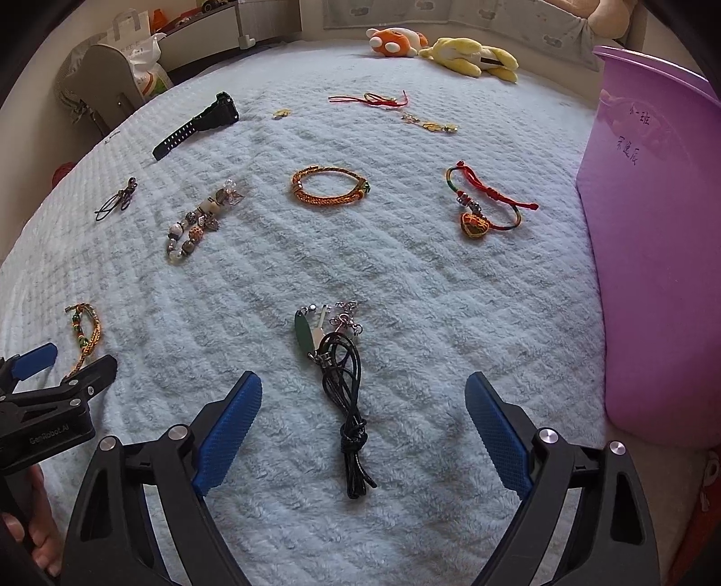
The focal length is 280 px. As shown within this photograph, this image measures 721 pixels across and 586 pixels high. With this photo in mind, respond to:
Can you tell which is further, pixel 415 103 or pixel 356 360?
pixel 415 103

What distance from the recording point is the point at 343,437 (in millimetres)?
111

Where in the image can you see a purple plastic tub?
(654, 253)

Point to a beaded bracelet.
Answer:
(198, 226)

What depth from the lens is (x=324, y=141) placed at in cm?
23.7

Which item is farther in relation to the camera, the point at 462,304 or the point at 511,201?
the point at 511,201

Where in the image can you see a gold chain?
[428,124]

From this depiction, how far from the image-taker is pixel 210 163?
0.748 feet

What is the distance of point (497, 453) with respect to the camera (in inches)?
3.10

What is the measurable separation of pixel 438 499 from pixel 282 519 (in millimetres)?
71

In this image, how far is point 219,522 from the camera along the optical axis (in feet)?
0.29

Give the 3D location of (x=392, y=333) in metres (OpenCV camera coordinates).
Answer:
(0.015, 0.013, 0.139)

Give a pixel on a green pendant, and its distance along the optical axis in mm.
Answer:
(338,374), 128 mm

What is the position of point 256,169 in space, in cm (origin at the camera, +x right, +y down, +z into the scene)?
(-9.5, -12.3, 21.2)

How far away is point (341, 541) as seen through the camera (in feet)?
0.29

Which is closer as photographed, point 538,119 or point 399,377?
point 399,377

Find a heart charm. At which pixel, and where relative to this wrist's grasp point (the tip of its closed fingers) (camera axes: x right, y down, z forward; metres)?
[475,225], offset (0.076, -0.093, 0.045)

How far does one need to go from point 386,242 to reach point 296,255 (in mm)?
56

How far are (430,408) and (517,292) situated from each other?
92mm

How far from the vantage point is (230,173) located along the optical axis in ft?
0.70

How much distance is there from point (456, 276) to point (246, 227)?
5.67 inches

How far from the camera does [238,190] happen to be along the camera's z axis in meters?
0.20

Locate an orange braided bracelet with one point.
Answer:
(329, 187)
